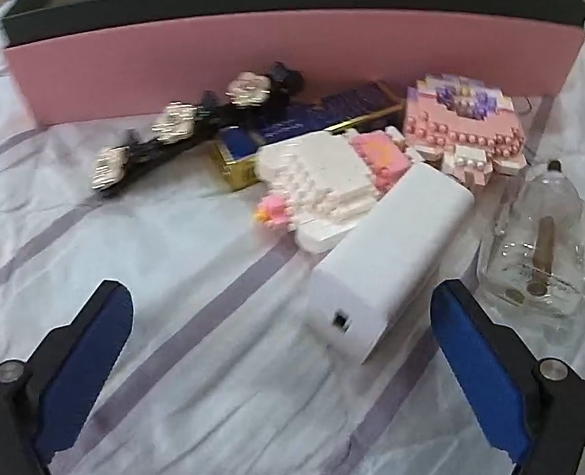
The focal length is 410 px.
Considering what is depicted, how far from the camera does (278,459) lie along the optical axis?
10.3 cm

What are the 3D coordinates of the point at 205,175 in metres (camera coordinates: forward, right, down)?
(0.152, -0.033, -0.023)

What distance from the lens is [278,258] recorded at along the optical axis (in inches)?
5.36

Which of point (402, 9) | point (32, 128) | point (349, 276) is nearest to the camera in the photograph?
point (349, 276)

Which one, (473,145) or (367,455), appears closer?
(367,455)

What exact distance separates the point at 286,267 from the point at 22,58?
137 millimetres

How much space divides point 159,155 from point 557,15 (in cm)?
19.1

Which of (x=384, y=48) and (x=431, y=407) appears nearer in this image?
(x=431, y=407)

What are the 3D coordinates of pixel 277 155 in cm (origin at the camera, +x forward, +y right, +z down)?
(13.7, -0.5, -2.7)

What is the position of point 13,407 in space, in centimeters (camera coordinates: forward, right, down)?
(6.0, -5.1, 3.4)

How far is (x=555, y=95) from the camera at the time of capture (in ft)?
0.62

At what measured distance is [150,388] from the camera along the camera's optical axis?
111 millimetres

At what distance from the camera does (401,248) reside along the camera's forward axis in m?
0.10

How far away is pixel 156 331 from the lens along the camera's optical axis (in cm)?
12.0

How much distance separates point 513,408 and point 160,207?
0.415ft

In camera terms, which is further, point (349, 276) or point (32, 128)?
point (32, 128)

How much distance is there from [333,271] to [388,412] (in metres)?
0.05

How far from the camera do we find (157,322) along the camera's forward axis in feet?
0.40

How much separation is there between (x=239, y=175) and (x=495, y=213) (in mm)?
99

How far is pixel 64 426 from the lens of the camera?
69 millimetres

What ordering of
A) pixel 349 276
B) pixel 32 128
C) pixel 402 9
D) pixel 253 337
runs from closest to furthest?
pixel 349 276
pixel 253 337
pixel 402 9
pixel 32 128

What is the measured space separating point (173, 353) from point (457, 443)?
88 millimetres

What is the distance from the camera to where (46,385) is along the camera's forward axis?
0.220 ft
